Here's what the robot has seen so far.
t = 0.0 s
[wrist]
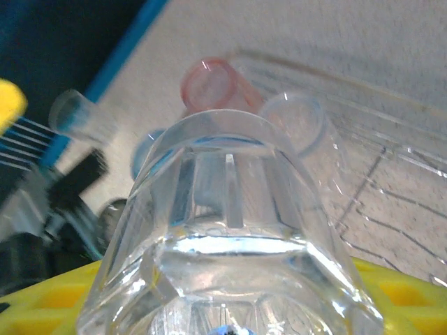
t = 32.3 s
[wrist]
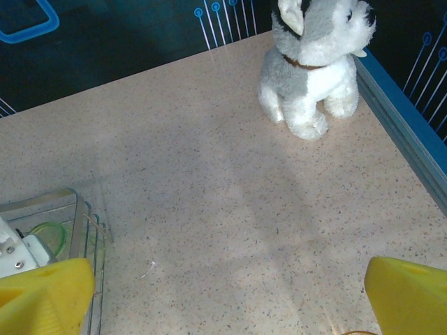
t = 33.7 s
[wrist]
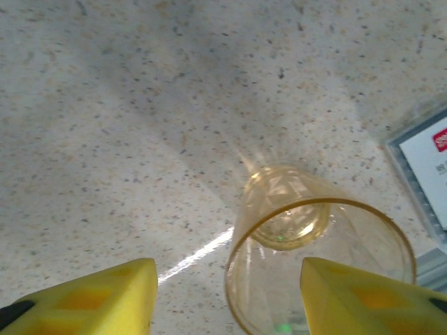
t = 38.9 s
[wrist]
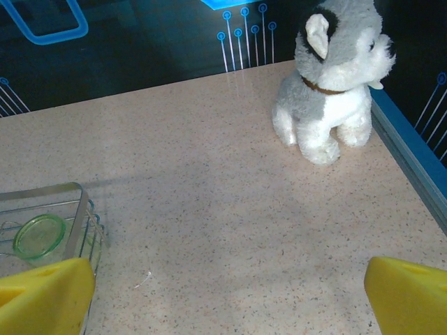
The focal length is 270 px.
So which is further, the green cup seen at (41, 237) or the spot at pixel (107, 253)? the spot at pixel (107, 253)
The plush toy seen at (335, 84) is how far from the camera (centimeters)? 33.6 centimeters
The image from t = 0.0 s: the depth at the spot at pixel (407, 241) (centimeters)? 30.2 centimeters
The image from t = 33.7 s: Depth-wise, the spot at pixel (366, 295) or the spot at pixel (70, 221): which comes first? the spot at pixel (366, 295)
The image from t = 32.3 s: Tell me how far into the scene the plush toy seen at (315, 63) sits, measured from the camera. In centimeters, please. 33.4 centimeters
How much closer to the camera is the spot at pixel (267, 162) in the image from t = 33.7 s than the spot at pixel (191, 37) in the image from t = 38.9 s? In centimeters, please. 40.6 centimeters
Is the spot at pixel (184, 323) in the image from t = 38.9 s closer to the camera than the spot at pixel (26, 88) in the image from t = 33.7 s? no
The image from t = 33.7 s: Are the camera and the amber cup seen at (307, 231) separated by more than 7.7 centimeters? yes
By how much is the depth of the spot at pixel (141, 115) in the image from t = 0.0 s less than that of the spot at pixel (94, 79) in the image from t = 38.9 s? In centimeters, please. 9.5 centimeters
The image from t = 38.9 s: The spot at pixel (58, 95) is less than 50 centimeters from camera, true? no
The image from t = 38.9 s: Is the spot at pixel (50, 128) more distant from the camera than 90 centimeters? no
